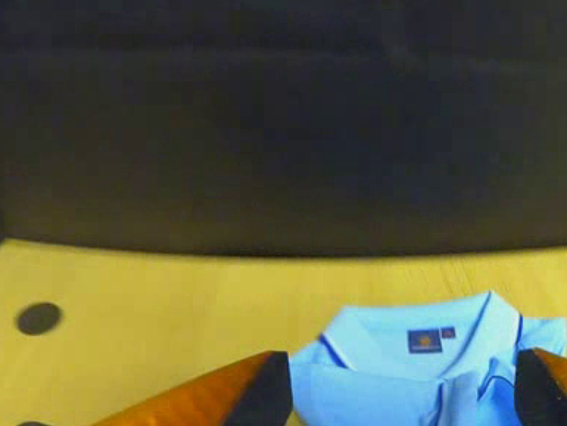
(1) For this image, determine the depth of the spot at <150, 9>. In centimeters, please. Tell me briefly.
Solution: Around 28.4 centimetres.
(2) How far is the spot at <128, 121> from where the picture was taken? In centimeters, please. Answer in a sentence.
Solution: That's 35.3 centimetres.
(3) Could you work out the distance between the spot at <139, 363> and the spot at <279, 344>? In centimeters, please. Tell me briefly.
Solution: Approximately 12.7 centimetres.
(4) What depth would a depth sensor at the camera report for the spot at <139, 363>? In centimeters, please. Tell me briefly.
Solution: Approximately 38.9 centimetres.
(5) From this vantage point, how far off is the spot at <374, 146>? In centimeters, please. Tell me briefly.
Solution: Estimated at 35.6 centimetres.
